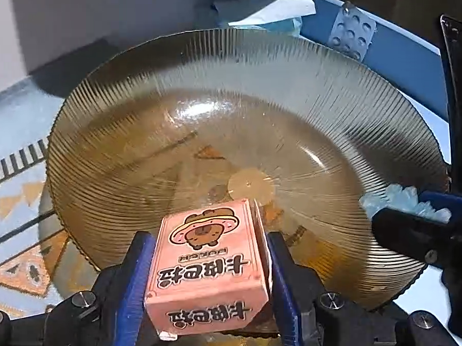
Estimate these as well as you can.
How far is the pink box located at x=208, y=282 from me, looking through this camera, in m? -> I'd estimate 0.090 m.
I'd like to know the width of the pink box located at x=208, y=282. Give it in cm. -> Somewhere near 4.0 cm.
